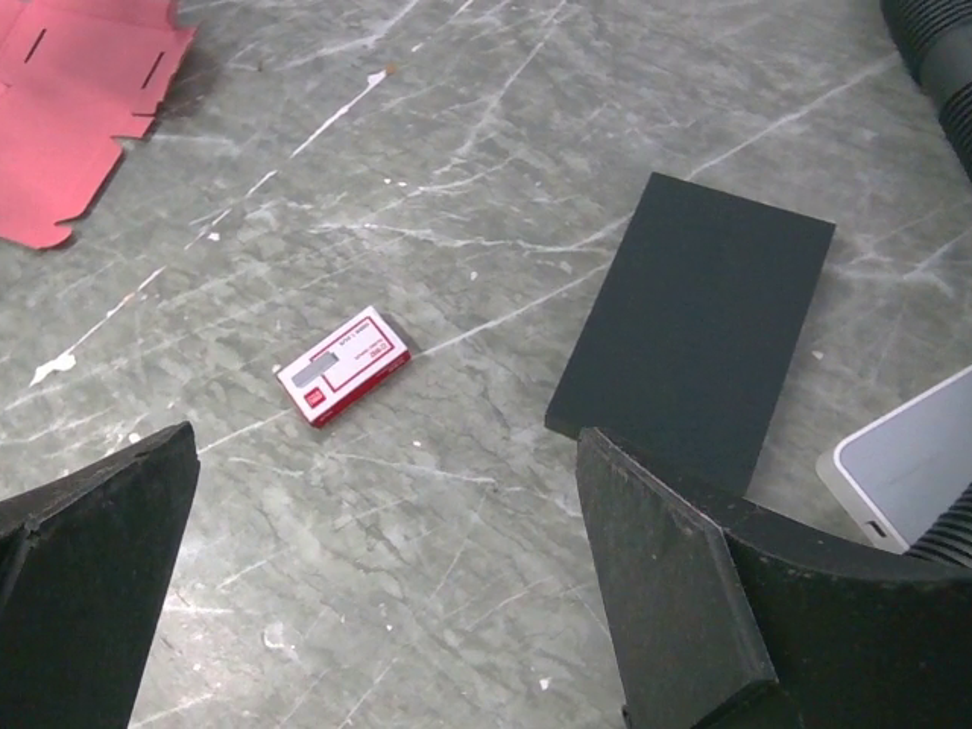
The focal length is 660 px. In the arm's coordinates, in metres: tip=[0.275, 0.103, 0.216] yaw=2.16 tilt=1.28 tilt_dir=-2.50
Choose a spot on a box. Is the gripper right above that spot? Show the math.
Box: at (353, 360)
Where the gripper would land: (468, 556)
Offset right in the image ≈ -0.061 m
Offset up in the image ≈ 0.105 m
Image right, in the arm's axes = (cos(yaw), sin(yaw)) = (cos(2.16), sin(2.16)) = (-0.556, 0.831)
Image up, in the arm's axes = (-sin(yaw), cos(yaw)) = (-0.831, -0.556)
Move = offset right · image right + offset up · image up = -0.061 · (-0.556, 0.831) + 0.105 · (-0.831, -0.556) = (-0.053, -0.109) m
Goal = tip + move = (0.275, 0.103) + (-0.053, -0.109) = (0.222, -0.006) m
Length of the move = √((-0.053)² + (-0.109)²) = 0.121 m
Lined up (within 0.02 m)? 0.121 ≥ 0.02, so no
